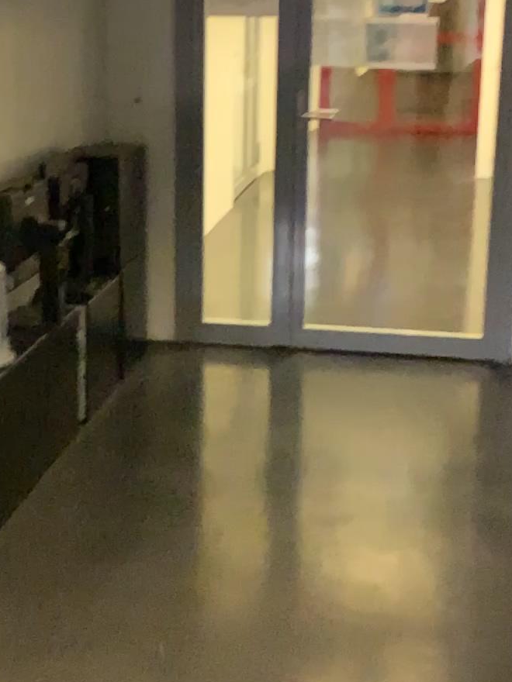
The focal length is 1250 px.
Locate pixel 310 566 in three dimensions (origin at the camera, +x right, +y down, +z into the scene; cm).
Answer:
(15, 62, 351)

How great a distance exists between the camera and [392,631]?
3176mm

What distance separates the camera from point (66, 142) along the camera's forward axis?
4.83 metres

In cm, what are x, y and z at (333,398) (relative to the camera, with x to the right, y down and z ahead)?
(30, 22, 490)

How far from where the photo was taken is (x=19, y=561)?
348 cm

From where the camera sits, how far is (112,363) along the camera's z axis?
4.97m

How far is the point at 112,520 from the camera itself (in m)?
3.75

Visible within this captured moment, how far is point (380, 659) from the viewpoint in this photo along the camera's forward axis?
305 cm

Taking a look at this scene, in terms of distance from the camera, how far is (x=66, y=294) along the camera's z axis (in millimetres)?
4475

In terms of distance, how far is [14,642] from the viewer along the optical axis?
3.07 meters

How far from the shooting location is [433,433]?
4.52m
